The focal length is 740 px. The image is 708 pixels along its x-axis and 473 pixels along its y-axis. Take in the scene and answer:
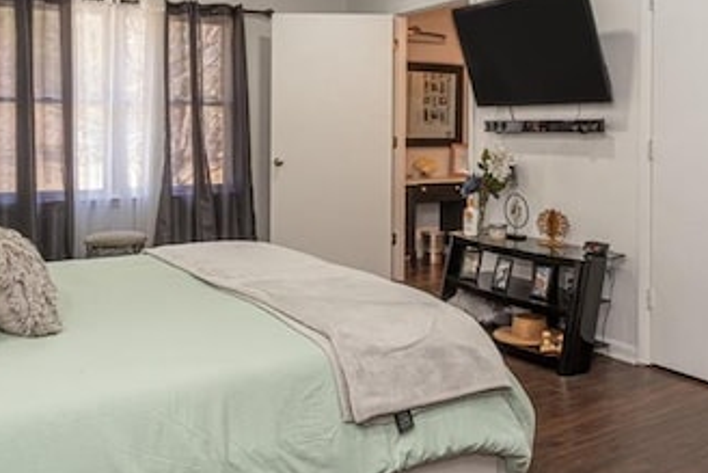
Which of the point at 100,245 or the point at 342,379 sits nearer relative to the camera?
the point at 342,379

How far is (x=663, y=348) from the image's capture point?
12.2 ft

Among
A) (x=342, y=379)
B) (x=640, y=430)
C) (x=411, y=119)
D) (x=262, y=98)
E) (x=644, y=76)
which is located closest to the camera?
(x=342, y=379)

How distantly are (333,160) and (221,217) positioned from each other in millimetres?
942

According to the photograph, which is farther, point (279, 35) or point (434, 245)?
point (434, 245)

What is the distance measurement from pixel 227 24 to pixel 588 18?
2933 mm

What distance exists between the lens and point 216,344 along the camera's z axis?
2.18 meters

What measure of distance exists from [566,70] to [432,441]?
245 centimetres

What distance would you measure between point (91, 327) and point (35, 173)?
3019 mm

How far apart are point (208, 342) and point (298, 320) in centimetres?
29

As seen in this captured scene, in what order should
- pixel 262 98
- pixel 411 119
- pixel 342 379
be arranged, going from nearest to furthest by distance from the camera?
pixel 342 379 → pixel 262 98 → pixel 411 119

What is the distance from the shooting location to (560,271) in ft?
12.8

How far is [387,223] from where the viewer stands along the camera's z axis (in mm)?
5591

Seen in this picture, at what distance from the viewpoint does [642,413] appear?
126 inches

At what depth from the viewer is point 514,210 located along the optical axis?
453 centimetres

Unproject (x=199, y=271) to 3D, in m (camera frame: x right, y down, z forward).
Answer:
(-0.61, 0.13, 3.07)

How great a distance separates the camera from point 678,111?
11.5 ft

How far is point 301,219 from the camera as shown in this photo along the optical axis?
18.1 feet

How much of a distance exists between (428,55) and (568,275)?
12.2 ft

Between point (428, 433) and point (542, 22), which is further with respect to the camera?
point (542, 22)

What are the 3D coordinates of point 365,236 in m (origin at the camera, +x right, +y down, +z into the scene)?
(0.10, -0.01, 5.56)

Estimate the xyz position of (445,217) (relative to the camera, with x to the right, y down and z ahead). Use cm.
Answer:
(91, -20, 726)

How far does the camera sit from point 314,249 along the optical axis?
18.2ft
